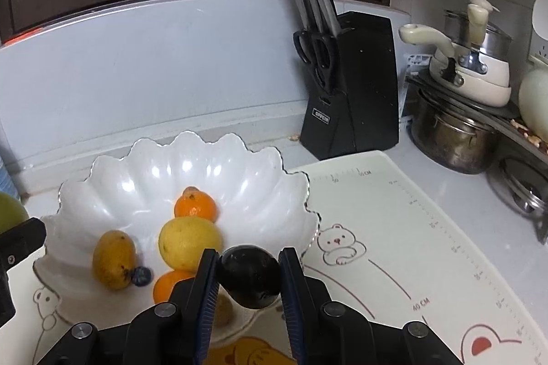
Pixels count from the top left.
- between the yellow fruit and the small dark plum which is further from camera
= yellow fruit
- The small dark plum: how wide? [millimetres]
= 28
- hey which is further back, the blueberry or the black knife block
= black knife block
- Who is nearer to the camera, the mango or the bear-print mat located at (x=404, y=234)?
= mango
